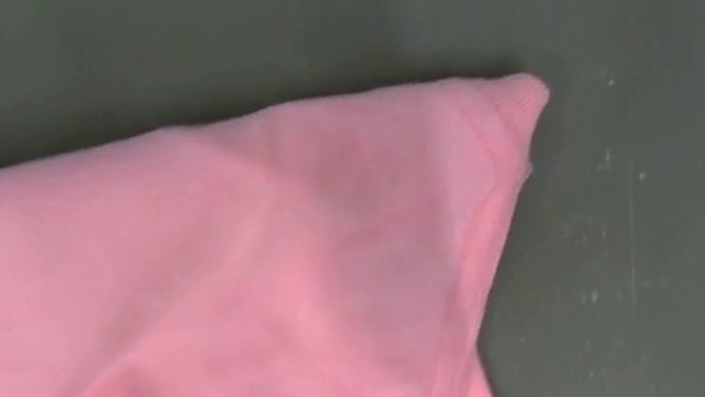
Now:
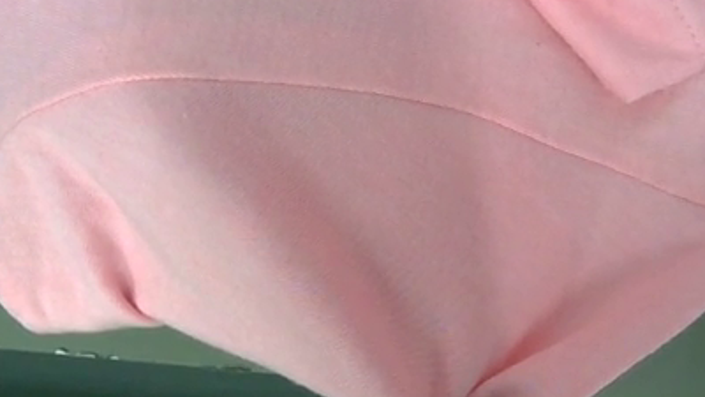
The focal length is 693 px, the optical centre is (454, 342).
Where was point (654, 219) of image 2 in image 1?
out of view
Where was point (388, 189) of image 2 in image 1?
out of view
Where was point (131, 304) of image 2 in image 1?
out of view
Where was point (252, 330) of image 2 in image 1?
out of view
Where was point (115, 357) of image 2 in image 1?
out of view
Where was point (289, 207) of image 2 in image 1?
out of view
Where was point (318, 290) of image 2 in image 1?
out of view
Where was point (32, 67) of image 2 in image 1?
out of view
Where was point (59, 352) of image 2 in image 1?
out of view
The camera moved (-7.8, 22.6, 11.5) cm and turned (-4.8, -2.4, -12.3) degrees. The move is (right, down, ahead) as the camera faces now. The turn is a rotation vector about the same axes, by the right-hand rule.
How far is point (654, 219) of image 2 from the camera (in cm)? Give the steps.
Same point in image 1: out of view, so can't triangulate
Depth ≈ 16.5 cm
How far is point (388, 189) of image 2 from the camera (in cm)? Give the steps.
Same point in image 1: out of view, so can't triangulate
Depth ≈ 16.1 cm
